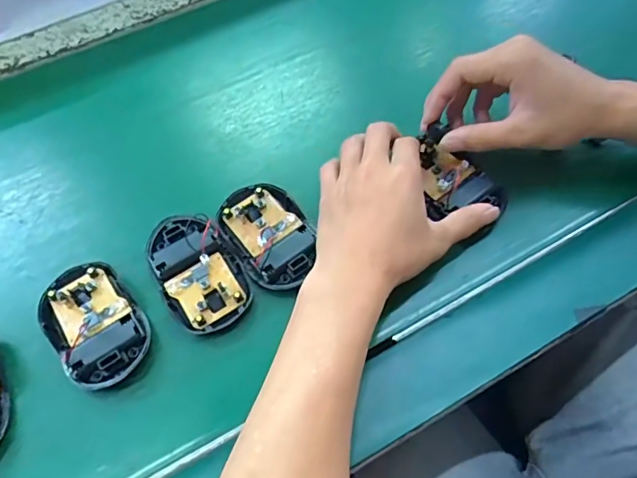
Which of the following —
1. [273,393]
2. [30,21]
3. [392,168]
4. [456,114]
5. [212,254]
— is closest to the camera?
[273,393]

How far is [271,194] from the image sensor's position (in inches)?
15.73

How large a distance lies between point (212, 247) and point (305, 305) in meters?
0.11

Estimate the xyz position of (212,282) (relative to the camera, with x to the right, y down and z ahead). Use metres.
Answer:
(-0.076, 0.031, 0.367)

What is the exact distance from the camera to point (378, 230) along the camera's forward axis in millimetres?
315

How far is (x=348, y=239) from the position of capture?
0.32 metres

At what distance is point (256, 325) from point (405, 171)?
15.5 centimetres

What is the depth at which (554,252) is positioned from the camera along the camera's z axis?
1.199 feet

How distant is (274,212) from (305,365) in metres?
0.15

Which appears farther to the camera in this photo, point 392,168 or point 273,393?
point 392,168

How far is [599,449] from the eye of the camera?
17.46 inches

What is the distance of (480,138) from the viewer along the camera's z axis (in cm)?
36.3

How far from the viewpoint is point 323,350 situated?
0.28 meters

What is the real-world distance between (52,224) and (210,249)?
5.62 inches

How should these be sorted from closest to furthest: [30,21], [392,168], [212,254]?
[392,168] → [212,254] → [30,21]

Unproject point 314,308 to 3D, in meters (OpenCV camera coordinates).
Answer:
(-0.002, 0.041, 0.299)

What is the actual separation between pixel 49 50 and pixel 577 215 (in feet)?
1.70

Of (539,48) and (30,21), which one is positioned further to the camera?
(30,21)

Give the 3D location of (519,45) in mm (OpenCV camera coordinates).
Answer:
(138, -133, 342)

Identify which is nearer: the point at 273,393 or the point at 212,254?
the point at 273,393

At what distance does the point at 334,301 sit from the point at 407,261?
57 millimetres

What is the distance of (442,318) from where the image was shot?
0.35 meters

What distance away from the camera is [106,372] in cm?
33.8
